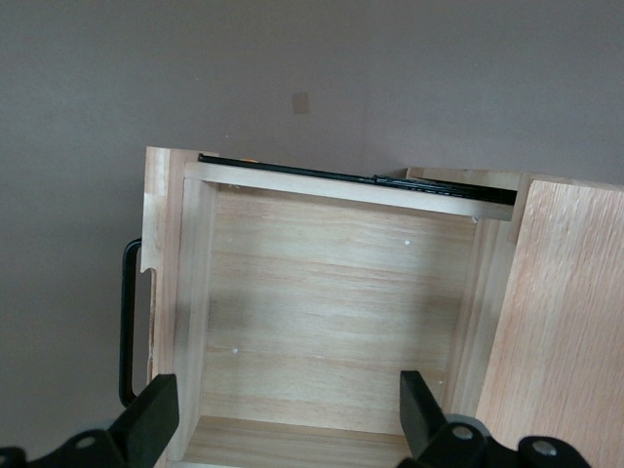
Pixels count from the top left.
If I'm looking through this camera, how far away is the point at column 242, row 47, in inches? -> 21.1 in.
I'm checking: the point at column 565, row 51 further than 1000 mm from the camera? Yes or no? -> No.
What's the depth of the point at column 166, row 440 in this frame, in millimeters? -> 136 mm.
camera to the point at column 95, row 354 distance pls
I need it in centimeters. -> 62.3 cm.
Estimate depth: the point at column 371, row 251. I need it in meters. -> 0.380 m.
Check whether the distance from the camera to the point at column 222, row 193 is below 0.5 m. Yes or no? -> Yes.
